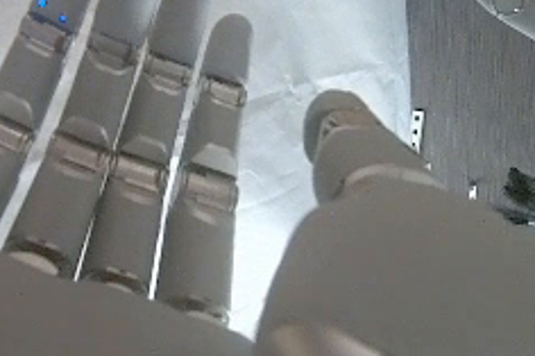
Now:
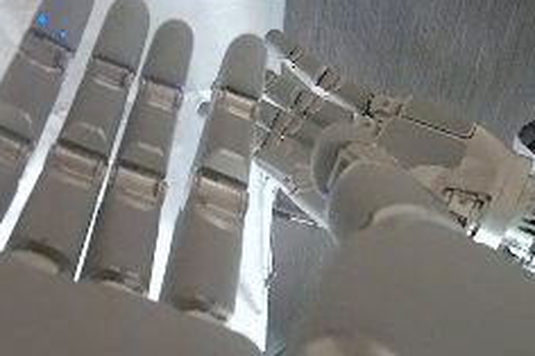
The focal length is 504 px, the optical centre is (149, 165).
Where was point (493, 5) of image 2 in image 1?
out of view
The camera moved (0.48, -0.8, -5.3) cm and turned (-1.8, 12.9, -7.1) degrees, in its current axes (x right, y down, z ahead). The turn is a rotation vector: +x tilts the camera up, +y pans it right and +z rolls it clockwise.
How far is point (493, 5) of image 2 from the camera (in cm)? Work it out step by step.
Match in image 1: out of view, so can't triangulate
Estimated depth ≈ 154.2 cm
